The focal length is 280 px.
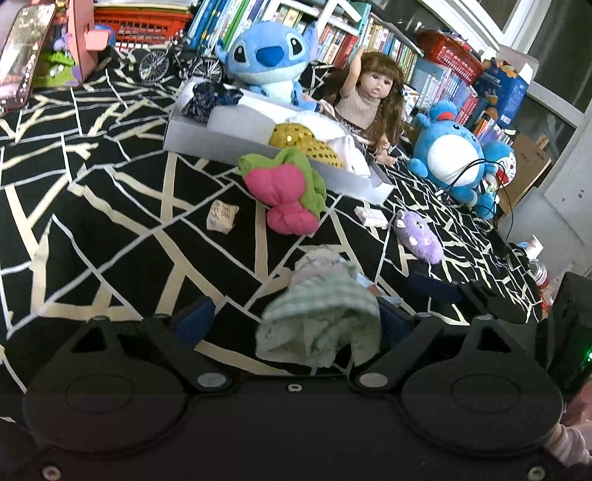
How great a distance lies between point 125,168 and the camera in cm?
21.6

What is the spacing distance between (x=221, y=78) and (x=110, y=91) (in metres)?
0.23

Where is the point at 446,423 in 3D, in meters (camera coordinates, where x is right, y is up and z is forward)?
(0.030, -0.037, 0.039)

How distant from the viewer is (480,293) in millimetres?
211

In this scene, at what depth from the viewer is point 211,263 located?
0.623 feet

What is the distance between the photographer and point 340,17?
491mm

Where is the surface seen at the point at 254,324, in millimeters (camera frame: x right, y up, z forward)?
(-26, -58, 170)

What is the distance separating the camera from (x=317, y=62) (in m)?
0.54

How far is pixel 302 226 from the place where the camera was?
0.749ft

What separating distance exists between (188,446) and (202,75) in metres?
0.56

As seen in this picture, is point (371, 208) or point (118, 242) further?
point (371, 208)

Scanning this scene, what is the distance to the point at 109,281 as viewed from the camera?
0.462ft

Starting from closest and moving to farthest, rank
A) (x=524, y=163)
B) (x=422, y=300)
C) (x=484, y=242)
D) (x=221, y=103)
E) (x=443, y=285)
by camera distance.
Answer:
1. (x=443, y=285)
2. (x=422, y=300)
3. (x=221, y=103)
4. (x=484, y=242)
5. (x=524, y=163)

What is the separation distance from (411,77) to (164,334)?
861 millimetres

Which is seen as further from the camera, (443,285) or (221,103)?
(221,103)

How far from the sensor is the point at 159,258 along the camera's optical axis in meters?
0.17

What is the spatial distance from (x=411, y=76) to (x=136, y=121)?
0.74 m

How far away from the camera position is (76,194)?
16.6 centimetres

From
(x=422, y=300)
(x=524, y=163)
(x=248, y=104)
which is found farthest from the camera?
(x=524, y=163)

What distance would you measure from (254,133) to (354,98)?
35.4 cm

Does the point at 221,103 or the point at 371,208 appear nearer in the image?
the point at 221,103

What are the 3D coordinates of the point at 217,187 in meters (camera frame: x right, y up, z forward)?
(-0.073, 0.045, 0.256)

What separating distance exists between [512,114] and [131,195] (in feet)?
3.63
